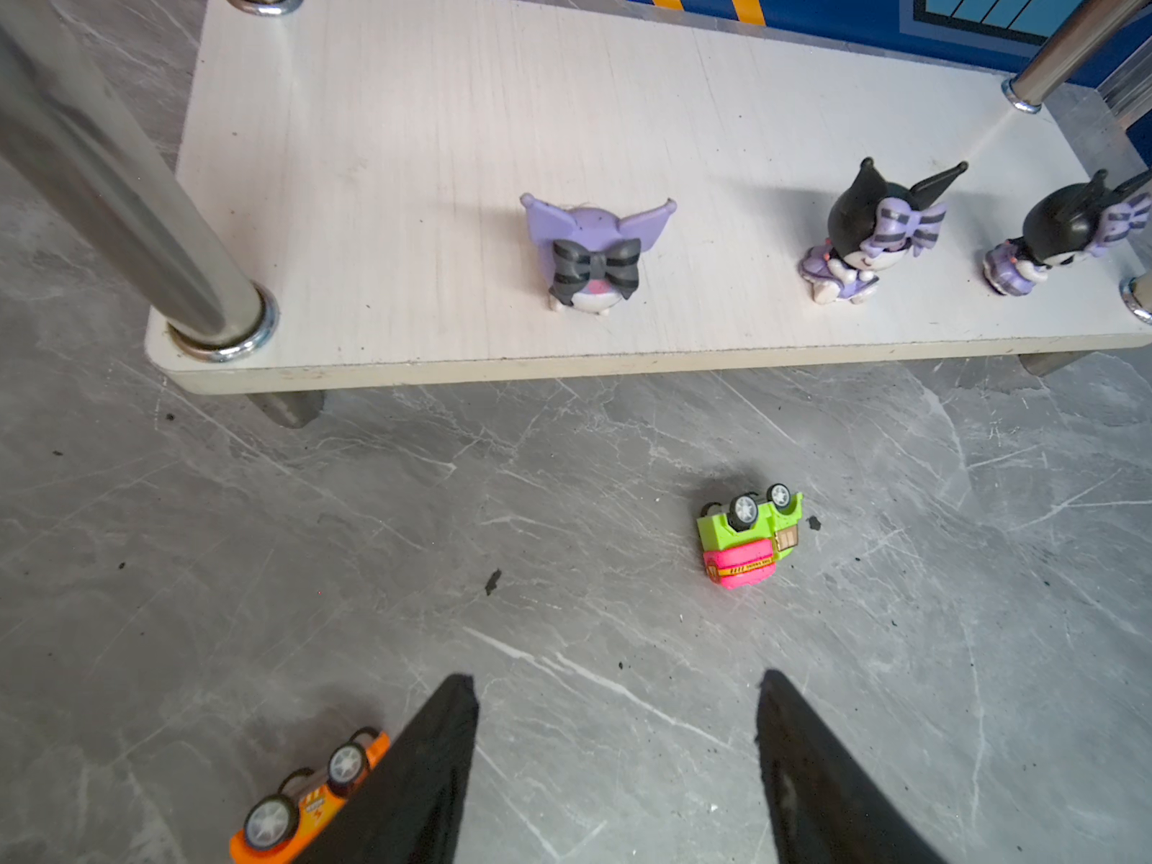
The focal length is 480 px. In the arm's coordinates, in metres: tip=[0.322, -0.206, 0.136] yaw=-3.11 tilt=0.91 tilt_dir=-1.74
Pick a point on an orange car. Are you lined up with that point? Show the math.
Orange car: pixel (285, 820)
Going straight down, the gripper lands at: (541, 677)
Offset right in the image: about -0.079 m
Offset up in the image: about -0.035 m
Image right, in the arm's axes = (cos(yaw), sin(yaw)) = (cos(-3.11), sin(-3.11)) = (-1.000, -0.032)
Image up, in the arm's axes = (-sin(yaw), cos(yaw)) = (0.032, -1.000)
Move = offset right * image right + offset up * image up = -0.079 * (-1.000, -0.032) + (-0.035) * (0.032, -1.000) = (0.078, 0.038) m
Target = tip + move = (0.322, -0.206) + (0.078, 0.038) = (0.400, -0.168) m
Distance to move = sqrt(0.078^2 + 0.038^2) = 0.087 m
Lined up (within 0.02 m)? 0.087 >= 0.02, so no
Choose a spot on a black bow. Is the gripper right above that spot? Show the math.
Black bow: pixel (583, 265)
Going straight down, the gripper lands at: (541, 677)
Offset right in the image: about -0.004 m
Offset up in the image: about 0.115 m
Image right, in the arm's axes = (cos(yaw), sin(yaw)) = (cos(-3.11), sin(-3.11)) = (-1.000, -0.032)
Image up, in the arm's axes = (-sin(yaw), cos(yaw)) = (0.032, -1.000)
Move = offset right * image right + offset up * image up = -0.004 * (-1.000, -0.032) + 0.115 * (0.032, -1.000) = (0.008, -0.115) m
Target = tip + move = (0.322, -0.206) + (0.008, -0.115) = (0.330, -0.321) m
Distance to move = sqrt(0.008^2 + (-0.115)^2) = 0.115 m
Lined up (within 0.02 m)? 0.115 >= 0.02, so no
